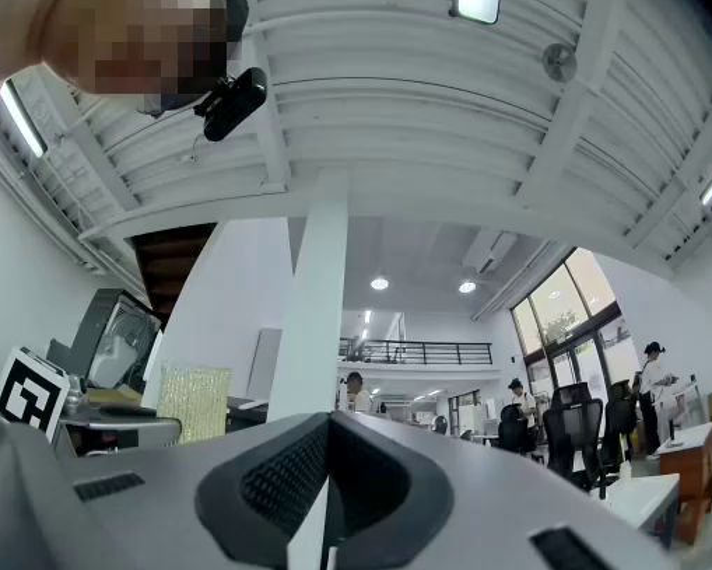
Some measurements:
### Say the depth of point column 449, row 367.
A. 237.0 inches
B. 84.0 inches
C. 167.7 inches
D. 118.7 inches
A. 237.0 inches

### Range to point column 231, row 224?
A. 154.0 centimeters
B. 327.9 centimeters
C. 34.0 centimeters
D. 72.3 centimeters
A. 154.0 centimeters

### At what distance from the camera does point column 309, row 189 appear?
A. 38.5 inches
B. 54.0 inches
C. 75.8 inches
B. 54.0 inches

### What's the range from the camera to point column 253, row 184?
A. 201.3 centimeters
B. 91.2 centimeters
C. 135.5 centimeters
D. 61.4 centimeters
C. 135.5 centimeters

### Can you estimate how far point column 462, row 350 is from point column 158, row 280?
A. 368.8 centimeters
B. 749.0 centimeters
B. 749.0 centimeters

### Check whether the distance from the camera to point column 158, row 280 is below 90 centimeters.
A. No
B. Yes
A. No

